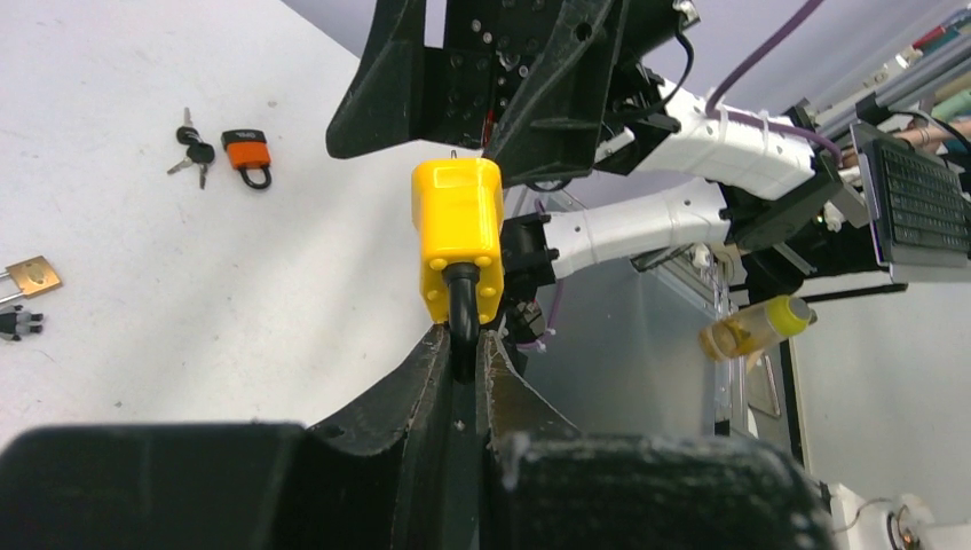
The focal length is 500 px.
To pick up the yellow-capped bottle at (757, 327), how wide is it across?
Approximately 7.2 centimeters.

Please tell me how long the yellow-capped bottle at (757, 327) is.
Approximately 18.3 centimeters.

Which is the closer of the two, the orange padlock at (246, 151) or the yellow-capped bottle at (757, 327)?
The orange padlock.

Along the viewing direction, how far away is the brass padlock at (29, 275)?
Approximately 41.4 centimeters.

